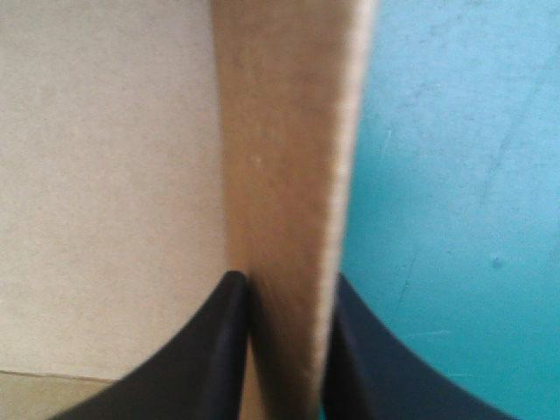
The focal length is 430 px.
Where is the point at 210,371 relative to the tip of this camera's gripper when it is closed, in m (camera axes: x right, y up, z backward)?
(-0.013, 0.002, 0.050)

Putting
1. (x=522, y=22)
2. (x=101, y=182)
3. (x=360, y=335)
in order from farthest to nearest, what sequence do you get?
(x=101, y=182) → (x=522, y=22) → (x=360, y=335)

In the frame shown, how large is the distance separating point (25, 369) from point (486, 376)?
0.21 metres

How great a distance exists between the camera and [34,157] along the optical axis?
7.03 inches

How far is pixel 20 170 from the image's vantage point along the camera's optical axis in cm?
18.0

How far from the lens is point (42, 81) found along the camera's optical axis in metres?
0.17

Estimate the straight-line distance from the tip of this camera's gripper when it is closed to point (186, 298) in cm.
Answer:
8.3

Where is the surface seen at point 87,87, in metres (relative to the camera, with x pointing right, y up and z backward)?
(-0.074, 0.040, -0.169)

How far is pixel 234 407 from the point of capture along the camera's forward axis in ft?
0.32

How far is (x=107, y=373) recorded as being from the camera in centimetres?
20.3

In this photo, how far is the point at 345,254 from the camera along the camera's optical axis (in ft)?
0.59

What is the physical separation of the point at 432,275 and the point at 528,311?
0.137 ft

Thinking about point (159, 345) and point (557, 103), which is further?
point (159, 345)

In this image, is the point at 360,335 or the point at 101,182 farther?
the point at 101,182

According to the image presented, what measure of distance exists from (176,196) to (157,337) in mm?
70

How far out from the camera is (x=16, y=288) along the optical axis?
197 mm

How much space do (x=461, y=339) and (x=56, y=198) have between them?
0.18 m

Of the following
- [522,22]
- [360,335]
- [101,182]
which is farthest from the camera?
[101,182]

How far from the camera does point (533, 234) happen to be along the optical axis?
0.558 feet

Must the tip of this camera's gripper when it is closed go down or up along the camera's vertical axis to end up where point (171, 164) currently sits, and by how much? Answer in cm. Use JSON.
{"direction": "up", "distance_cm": 4.2}

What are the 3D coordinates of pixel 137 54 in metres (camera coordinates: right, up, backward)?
(-0.053, 0.051, -0.164)

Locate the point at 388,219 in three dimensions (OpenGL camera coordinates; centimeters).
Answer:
(4.4, -1.2, -17.5)

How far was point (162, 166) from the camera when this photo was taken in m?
0.17

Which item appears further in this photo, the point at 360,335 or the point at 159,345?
the point at 159,345

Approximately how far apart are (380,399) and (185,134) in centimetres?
12.9

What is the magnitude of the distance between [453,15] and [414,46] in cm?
1.6

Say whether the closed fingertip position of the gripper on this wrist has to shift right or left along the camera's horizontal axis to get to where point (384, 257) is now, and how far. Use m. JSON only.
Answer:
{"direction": "right", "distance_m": 0.042}
